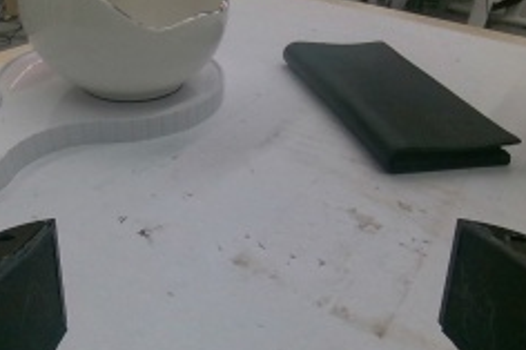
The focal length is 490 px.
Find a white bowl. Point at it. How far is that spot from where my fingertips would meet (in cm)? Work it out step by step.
Where the fingertips would meet: pixel (250, 272), depth ~ 11.4 cm
White bowl: pixel (121, 27), depth ~ 27.1 cm
Forward = object depth - fingertip depth = 27.1 - 11.4 = 15.7 cm
Right of the fingertips ~ -5.9 cm
Down from the fingertips ~ -12.7 cm
Total distance = sqrt(forward**2 + right**2 + down**2) = sqrt(15.7**2 + (-5.9)**2 + (-12.7)**2) = 21.0 cm
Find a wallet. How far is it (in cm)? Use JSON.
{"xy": [420, 130], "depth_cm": 30.3}
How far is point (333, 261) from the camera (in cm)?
23.3
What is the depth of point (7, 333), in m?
0.08
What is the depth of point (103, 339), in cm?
19.2
